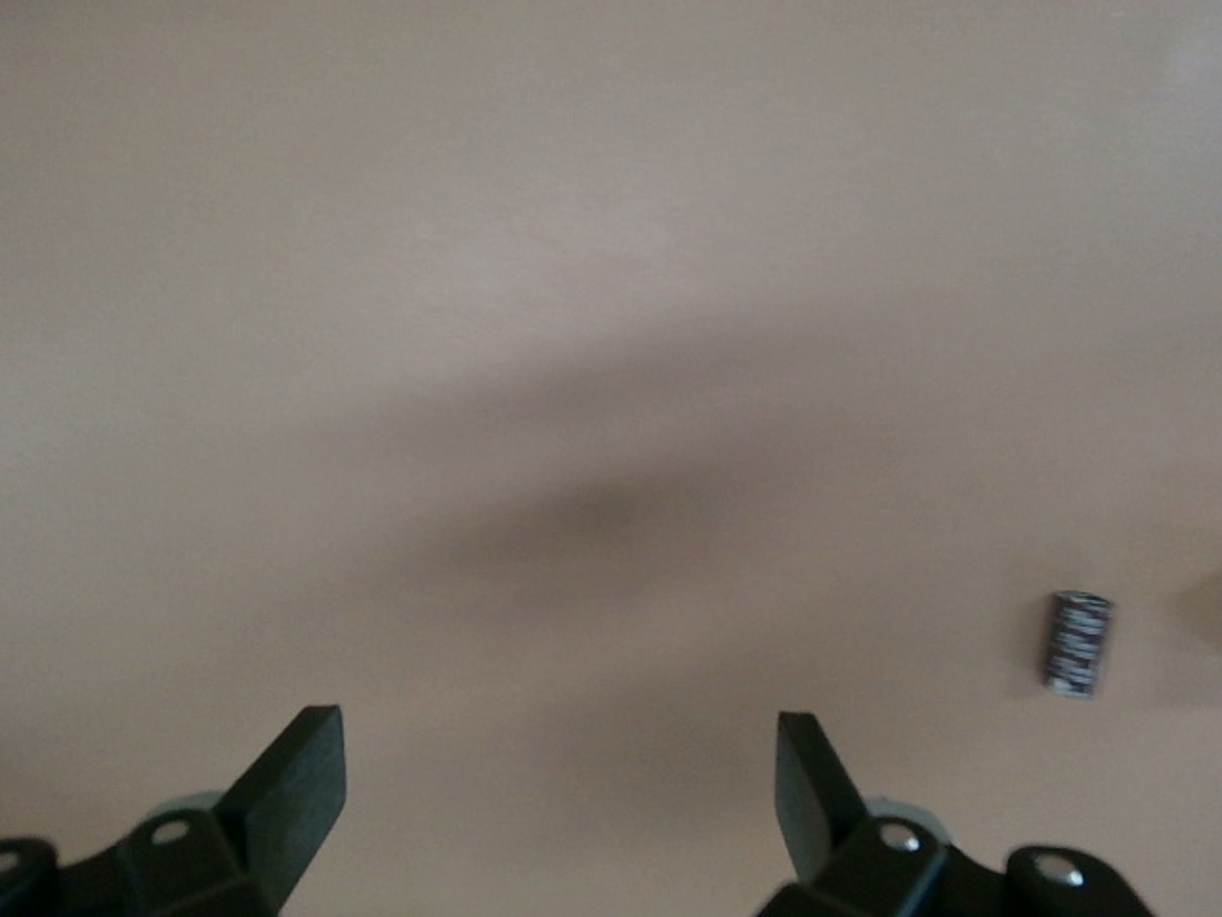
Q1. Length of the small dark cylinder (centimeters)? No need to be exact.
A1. 7

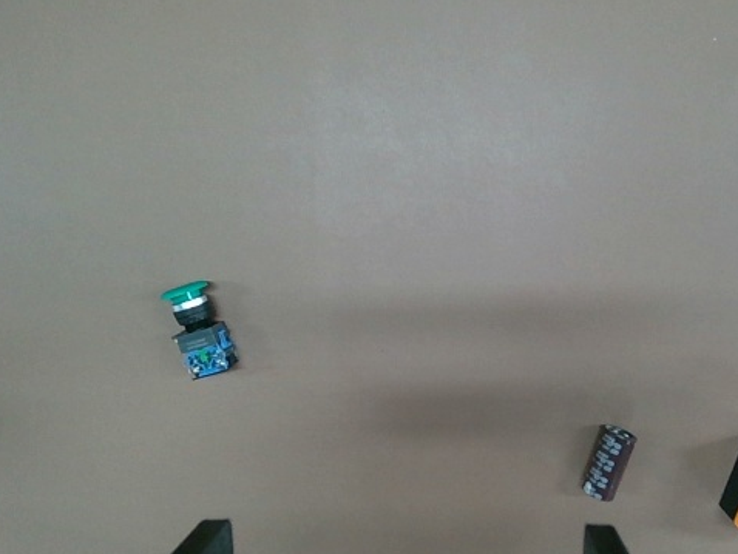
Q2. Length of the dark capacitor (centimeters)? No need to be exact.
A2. 7

